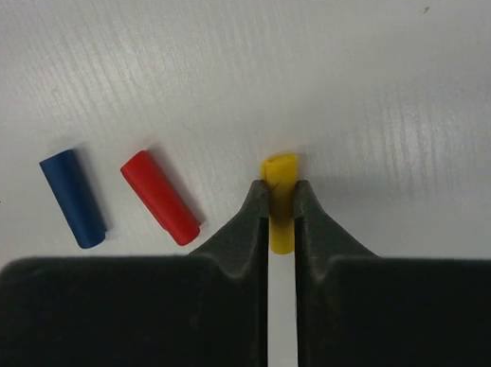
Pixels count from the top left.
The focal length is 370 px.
how long the red cap at <141, 172> is?
a) 4.1 cm
b) 2.7 cm
a)

To grasp the red cap at <141, 172>, what opening width is needed? (Unit: cm)
1.2 cm.

dist the yellow cap at <281, 168> to the red cap at <141, 172>?
a) 5.3 cm
b) 8.2 cm
c) 3.4 cm
a)

The blue cap at <62, 168> — how long is it?
a) 5.8 cm
b) 8.4 cm
c) 4.0 cm
c)

